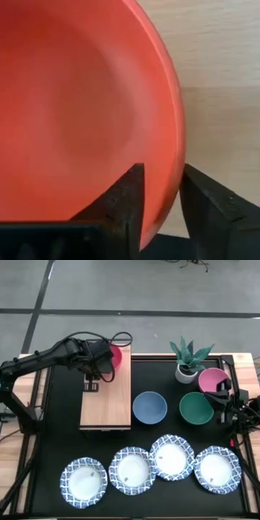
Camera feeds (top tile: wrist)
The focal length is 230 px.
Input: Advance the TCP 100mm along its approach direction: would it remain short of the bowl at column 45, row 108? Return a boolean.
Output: false
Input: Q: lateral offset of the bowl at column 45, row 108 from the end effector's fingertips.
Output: Roughly 7.5cm left.
